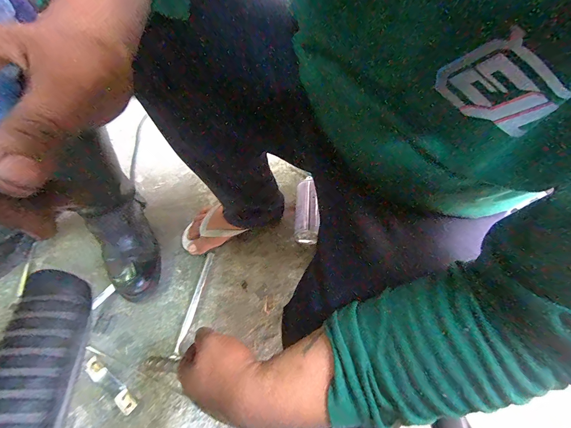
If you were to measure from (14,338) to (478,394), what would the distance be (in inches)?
11.20

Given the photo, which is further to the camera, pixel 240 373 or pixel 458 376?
pixel 240 373

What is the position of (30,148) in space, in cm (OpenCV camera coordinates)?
(-11.8, -3.1, 13.3)

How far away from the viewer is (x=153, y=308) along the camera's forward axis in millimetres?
633

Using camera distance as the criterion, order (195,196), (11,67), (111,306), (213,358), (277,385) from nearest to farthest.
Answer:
(11,67) → (277,385) → (213,358) → (111,306) → (195,196)

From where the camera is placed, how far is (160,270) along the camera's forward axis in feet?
2.167

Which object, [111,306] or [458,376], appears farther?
[111,306]

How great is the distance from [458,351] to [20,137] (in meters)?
0.297

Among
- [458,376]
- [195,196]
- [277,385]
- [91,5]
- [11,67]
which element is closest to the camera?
[11,67]

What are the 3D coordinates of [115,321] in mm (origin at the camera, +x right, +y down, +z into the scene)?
(-358, 228, 608)

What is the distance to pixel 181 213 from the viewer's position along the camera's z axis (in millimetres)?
754

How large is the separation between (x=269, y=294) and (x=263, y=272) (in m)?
0.054

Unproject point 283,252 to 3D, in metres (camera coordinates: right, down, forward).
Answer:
(-0.005, 0.094, 0.708)

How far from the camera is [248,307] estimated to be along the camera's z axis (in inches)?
25.26

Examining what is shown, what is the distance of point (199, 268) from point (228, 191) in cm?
22.3

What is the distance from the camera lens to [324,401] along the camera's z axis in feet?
0.755

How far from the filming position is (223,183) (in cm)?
55.0

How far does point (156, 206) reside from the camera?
75.4 cm

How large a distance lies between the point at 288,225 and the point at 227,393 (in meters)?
0.507

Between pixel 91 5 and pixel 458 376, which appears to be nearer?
pixel 91 5

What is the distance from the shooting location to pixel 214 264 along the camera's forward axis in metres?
0.688

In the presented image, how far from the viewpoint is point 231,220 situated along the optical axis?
2.132 ft

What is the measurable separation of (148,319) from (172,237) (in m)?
0.194
